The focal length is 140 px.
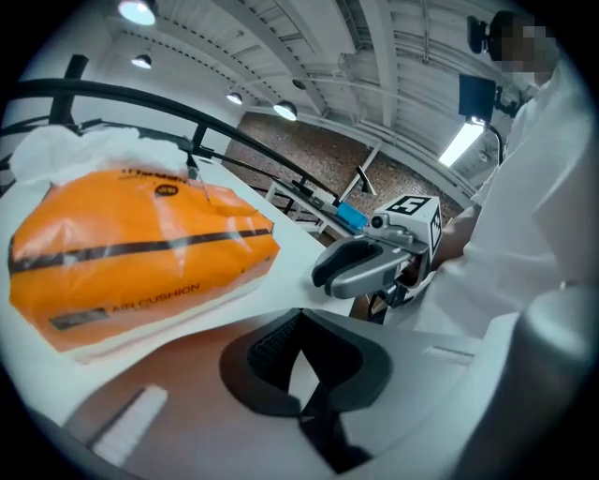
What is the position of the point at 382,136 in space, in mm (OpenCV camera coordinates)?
(1735, -2147, 2294)

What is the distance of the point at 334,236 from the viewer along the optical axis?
10.932ft

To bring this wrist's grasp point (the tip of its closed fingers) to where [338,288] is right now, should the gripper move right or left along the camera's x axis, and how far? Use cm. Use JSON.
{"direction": "right", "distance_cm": 2.6}

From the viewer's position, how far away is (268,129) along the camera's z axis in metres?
3.538

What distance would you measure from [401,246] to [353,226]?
1253 mm

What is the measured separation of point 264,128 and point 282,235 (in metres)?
4.807

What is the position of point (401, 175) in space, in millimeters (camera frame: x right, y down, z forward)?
(2160, -1352, 2453)

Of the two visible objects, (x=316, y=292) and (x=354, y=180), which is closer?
(x=316, y=292)

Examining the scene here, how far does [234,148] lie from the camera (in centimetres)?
383.0

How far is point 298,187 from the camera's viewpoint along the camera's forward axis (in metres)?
1.450

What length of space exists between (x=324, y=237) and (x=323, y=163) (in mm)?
1758

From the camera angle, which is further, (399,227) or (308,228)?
(308,228)

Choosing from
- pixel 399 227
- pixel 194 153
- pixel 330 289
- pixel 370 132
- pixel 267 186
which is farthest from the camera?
pixel 267 186

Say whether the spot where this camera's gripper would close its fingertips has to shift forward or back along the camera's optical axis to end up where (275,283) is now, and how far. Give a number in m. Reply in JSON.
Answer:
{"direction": "forward", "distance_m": 0.061}

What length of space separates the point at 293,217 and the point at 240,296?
81.12 inches

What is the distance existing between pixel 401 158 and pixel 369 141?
81.3 cm

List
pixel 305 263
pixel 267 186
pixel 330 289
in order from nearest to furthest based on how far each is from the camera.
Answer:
pixel 330 289, pixel 305 263, pixel 267 186

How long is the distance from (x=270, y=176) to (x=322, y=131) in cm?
268.3

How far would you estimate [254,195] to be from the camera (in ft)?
1.435

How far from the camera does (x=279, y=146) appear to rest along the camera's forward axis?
3.465m

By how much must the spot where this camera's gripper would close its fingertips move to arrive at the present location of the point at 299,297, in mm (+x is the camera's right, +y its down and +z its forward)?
(-6, 19, 60)

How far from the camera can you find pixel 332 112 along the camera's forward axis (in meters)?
2.755

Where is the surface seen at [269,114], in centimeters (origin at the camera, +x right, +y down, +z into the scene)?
(-91.2, -385.4, 347.2)

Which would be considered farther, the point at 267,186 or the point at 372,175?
the point at 267,186

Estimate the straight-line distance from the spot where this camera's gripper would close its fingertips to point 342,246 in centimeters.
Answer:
11.0

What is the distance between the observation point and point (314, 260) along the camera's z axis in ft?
0.909

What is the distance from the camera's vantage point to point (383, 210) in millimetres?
192
